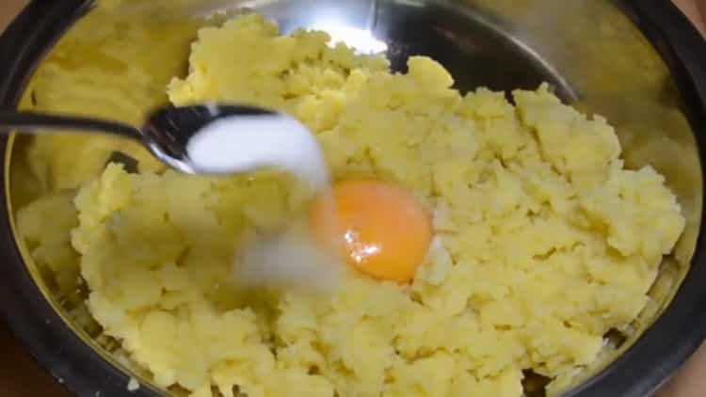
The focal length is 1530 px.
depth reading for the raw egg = 49.3 cm
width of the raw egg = 3.9 cm
